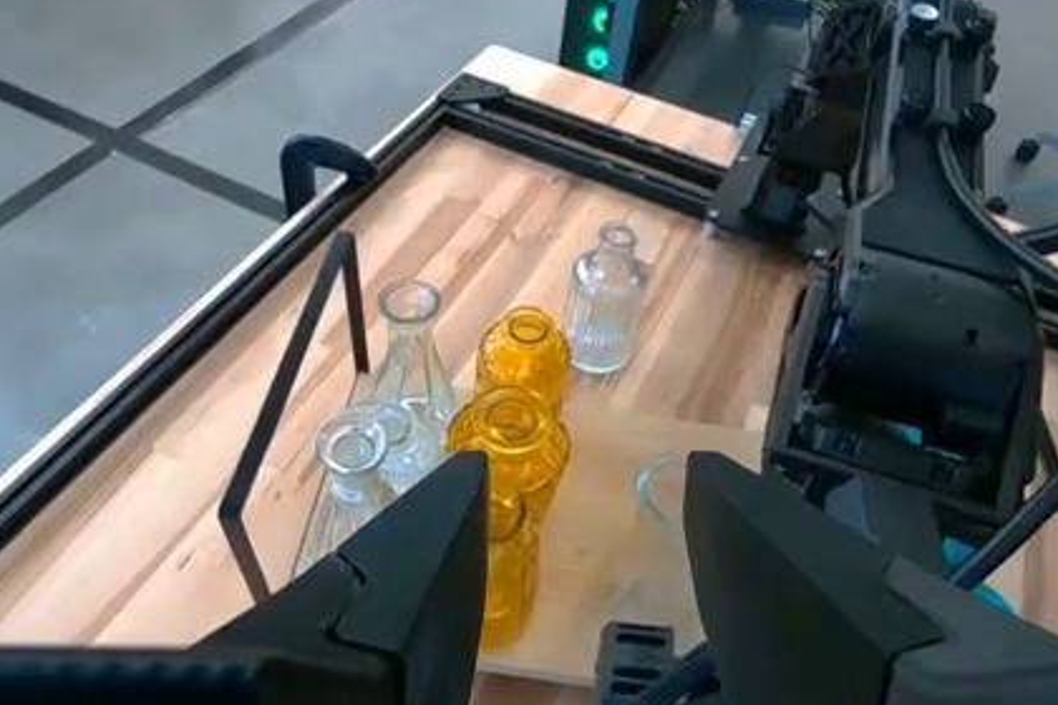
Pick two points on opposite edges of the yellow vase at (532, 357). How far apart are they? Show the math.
Real span ≈ 6.0 cm
Edge pixels: (481, 341), (570, 370)
Span in pixels = √((570 - 481)² + (370 - 341)²) = 94 px
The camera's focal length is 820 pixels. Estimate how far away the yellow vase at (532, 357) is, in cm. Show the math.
Depth = focal length · real span / span in pixels = 820 · 6.0 / 94 = 52.3 cm
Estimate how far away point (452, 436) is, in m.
0.48
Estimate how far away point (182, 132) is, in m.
2.25
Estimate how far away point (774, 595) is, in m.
0.08
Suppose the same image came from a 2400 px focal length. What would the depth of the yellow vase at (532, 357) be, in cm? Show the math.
Depth = focal length · real span / span in pixels = 2400 · 6.0 / 94 = 153.2 cm
